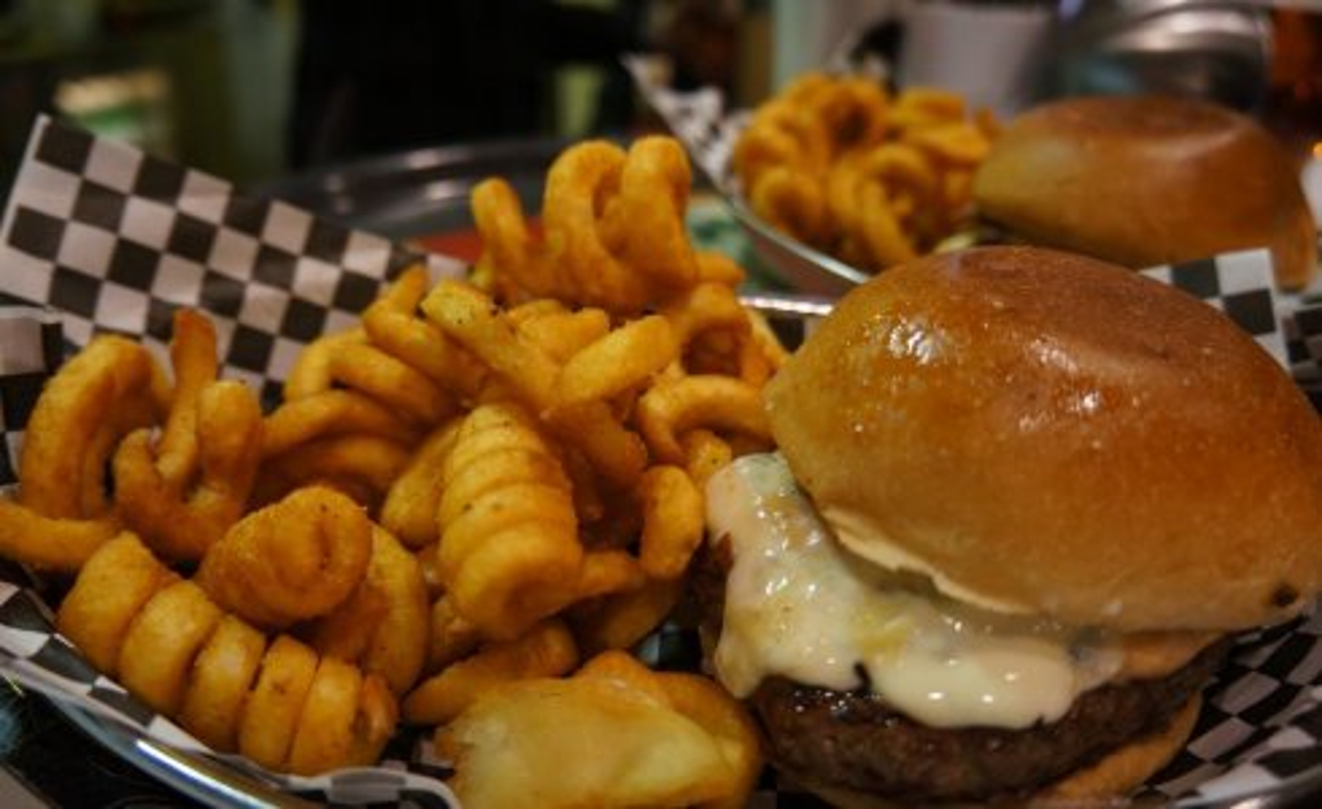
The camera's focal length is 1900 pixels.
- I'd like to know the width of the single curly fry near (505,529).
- 1.0 inches, roughly.
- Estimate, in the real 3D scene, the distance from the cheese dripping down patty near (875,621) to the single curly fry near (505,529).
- About 2.9 inches, straight-line.
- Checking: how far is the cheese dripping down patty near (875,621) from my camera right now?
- 14.4 inches, roughly.
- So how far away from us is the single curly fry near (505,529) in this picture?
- Roughly 14.1 inches.
